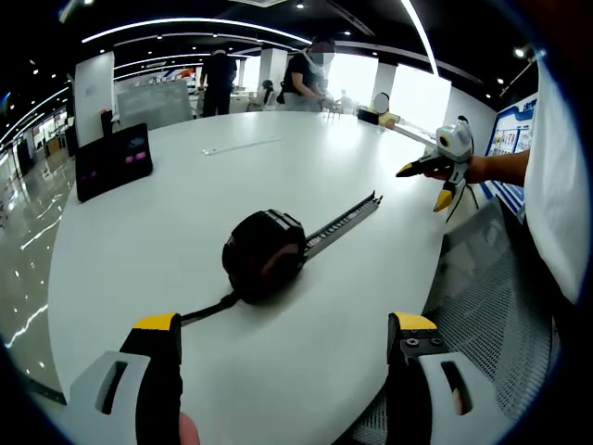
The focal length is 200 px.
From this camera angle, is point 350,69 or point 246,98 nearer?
point 246,98

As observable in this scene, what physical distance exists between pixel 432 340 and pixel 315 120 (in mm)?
1363

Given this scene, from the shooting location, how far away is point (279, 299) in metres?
0.21

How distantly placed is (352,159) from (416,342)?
62.9cm

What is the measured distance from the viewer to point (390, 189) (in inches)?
19.08

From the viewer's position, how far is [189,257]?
9.25 inches

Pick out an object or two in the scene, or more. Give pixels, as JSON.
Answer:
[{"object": "blue wall board", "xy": [515, 118]}]

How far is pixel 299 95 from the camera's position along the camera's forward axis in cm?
144.6

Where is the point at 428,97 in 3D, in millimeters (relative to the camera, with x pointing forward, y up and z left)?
(3094, 3070, -3322)

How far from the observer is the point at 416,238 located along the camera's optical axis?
32.7 centimetres

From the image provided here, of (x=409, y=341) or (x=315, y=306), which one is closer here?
(x=409, y=341)

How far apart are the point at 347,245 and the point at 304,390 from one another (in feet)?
0.70

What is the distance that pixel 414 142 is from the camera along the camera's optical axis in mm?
1405

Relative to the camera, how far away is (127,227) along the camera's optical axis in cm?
25.1

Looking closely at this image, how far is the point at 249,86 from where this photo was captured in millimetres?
4919

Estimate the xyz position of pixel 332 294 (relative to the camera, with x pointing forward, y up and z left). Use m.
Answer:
(0.224, -0.084, -0.050)

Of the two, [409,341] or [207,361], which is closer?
[409,341]

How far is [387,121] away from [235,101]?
9.101 feet
